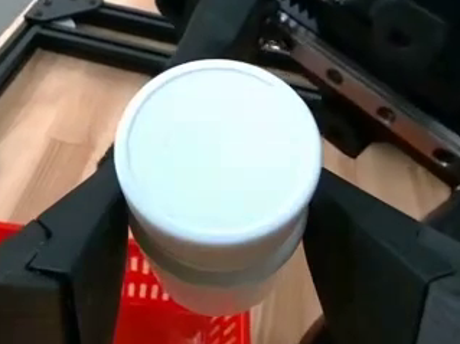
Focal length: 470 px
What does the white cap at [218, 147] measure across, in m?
Approx. 0.033 metres.

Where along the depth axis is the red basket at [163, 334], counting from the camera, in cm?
Approx. 27.5 centimetres.

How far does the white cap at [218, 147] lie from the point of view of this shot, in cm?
Approx. 7.8 centimetres.

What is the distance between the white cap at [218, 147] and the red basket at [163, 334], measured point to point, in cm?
Approx. 23.5 centimetres.

